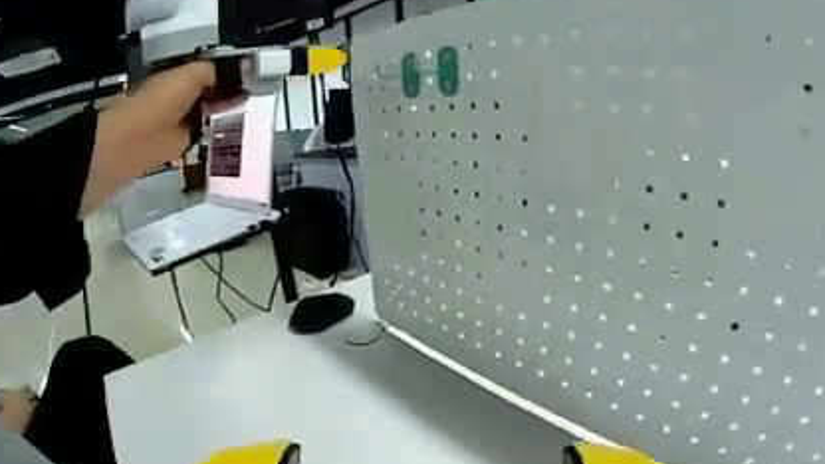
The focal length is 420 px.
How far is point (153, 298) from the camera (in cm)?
256.2
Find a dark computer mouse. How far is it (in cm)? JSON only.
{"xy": [314, 314], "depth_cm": 58.5}
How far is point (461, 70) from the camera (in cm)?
33.4
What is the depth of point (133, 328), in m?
2.19
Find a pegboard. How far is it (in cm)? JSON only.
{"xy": [714, 215], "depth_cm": 21.1}
